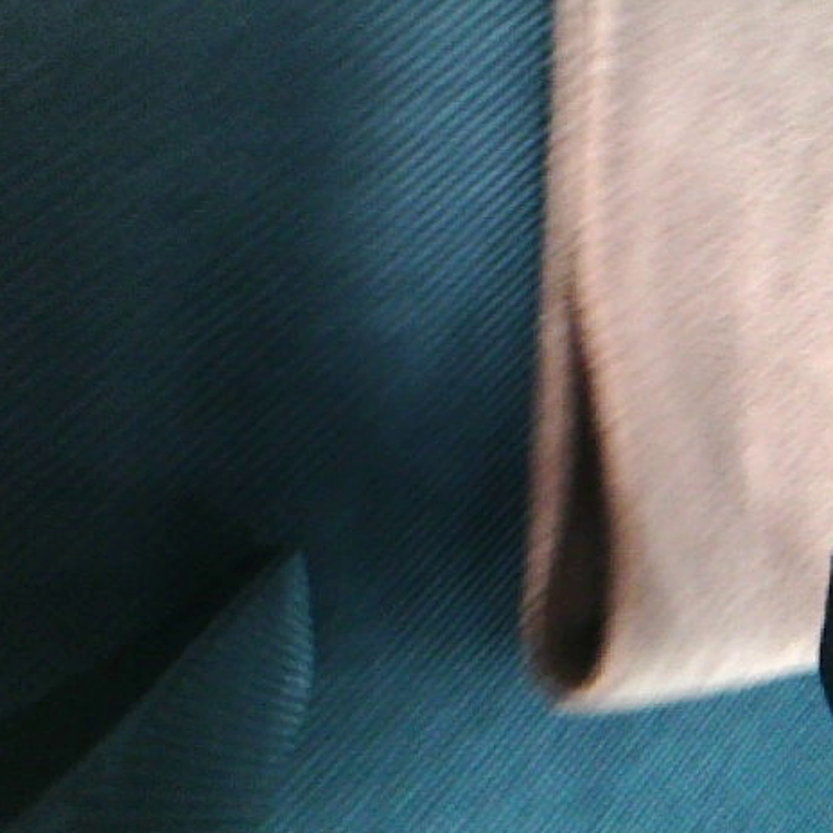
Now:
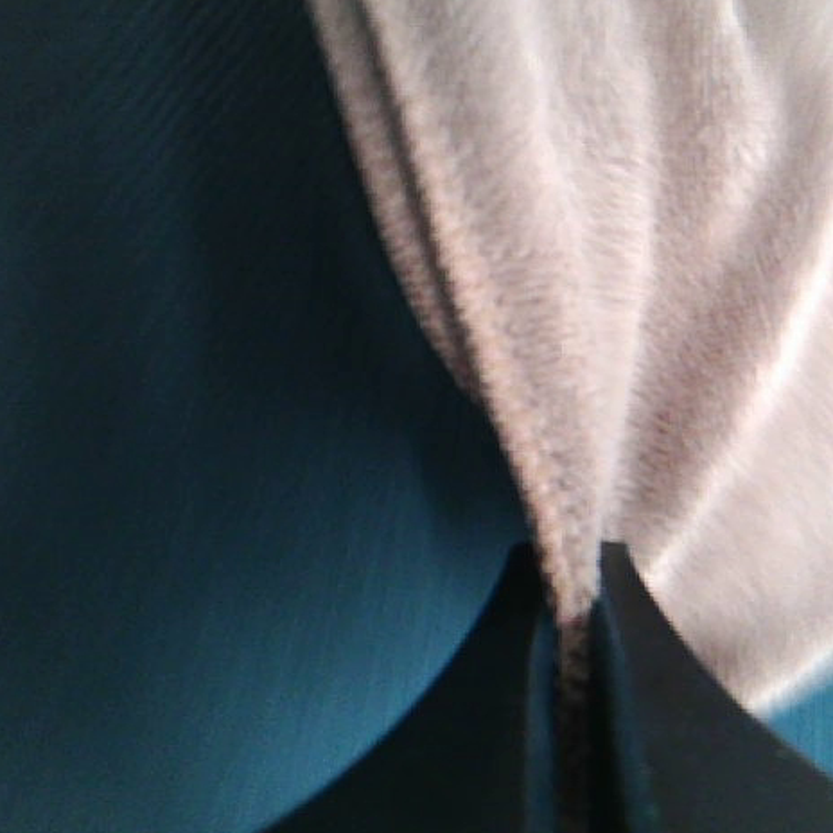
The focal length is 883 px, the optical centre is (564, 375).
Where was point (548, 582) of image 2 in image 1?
on the gripper
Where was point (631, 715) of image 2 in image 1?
on the gripper
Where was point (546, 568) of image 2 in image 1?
on the gripper
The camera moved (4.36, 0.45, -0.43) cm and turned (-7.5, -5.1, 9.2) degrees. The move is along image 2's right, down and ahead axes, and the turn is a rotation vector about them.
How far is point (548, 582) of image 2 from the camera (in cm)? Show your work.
Match in image 1: it moves with the camera, so can't triangulate
Depth ≈ 10.3 cm
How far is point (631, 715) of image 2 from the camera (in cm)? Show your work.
Match in image 1: it moves with the camera, so can't triangulate
Depth ≈ 7.7 cm
